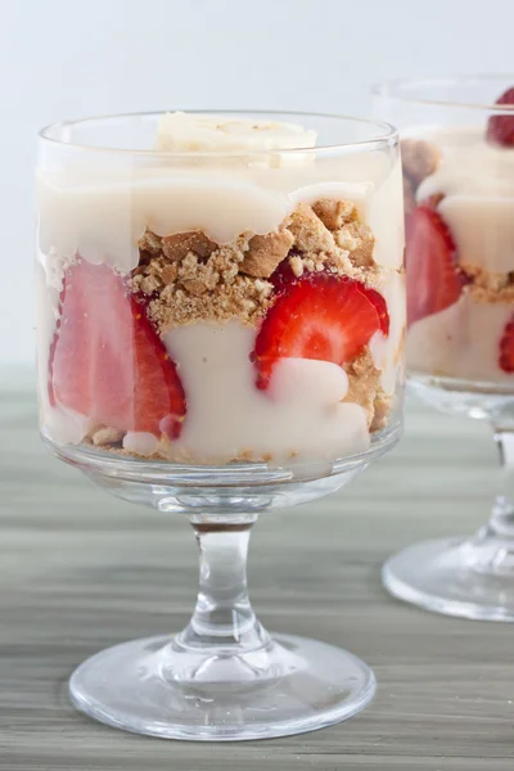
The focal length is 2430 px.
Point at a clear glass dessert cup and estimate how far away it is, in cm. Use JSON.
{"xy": [221, 375], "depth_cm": 48.8}
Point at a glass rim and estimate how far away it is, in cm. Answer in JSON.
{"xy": [264, 153], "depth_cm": 48.2}
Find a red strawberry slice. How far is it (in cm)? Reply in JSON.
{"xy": [112, 357], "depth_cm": 49.6}
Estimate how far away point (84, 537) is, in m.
0.63
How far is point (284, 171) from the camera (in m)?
0.48
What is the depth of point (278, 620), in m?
0.57
